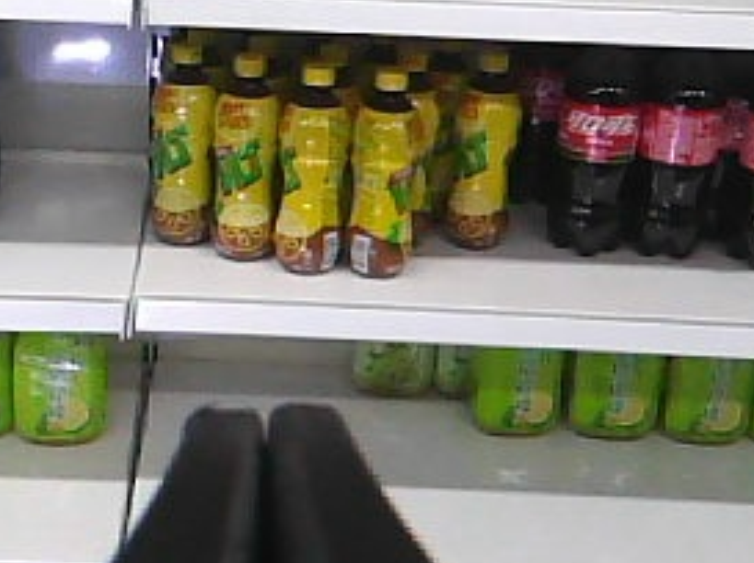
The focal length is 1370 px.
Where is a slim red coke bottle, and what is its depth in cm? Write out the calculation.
Location: (603, 97)
Edges: (557, 146), (634, 155)
Size in the image = sqrt((634 - 557)^2 + (155 - 146)^2) = 78 px
True size ≈ 7.6 cm
Depth = focal length * true size / size in the image = 1370 * 7.6 / 78 = 133.5 cm
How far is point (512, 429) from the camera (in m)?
1.540
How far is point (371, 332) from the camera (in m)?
1.279
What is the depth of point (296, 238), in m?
1.316
